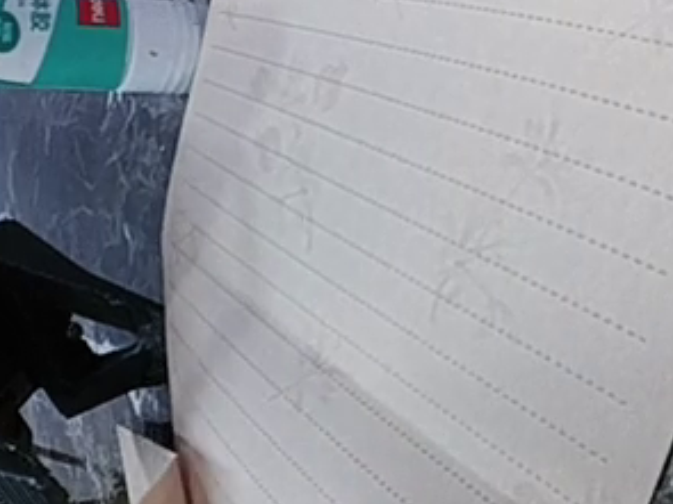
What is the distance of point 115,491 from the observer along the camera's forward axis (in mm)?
293

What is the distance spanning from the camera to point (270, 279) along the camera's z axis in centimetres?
15.9

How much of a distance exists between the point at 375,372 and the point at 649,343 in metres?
0.06

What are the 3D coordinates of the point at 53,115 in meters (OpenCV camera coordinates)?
(-0.141, -0.069, 0.370)

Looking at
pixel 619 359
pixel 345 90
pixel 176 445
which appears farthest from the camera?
pixel 176 445

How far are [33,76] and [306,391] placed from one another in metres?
0.09

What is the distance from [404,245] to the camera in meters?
0.12

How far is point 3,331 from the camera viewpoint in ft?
0.75

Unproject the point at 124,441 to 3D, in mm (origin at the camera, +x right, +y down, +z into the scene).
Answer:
(-69, 61, 242)

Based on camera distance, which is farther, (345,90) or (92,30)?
(92,30)

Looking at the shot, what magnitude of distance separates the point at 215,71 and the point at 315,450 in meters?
0.09

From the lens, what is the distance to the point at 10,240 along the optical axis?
22.1 cm

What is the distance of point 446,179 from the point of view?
0.366 ft

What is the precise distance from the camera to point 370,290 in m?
0.13

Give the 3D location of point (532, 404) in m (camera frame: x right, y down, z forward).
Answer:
(0.025, 0.020, 0.097)

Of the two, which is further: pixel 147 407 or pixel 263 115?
pixel 147 407

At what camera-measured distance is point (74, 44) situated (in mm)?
165

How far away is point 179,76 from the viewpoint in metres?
0.18

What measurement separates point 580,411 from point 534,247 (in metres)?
0.02

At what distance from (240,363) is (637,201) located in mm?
106

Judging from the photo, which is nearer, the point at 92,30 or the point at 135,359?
the point at 92,30

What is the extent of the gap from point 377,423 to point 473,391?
2.5 cm

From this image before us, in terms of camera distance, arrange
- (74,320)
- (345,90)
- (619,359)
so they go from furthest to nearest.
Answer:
1. (74,320)
2. (345,90)
3. (619,359)
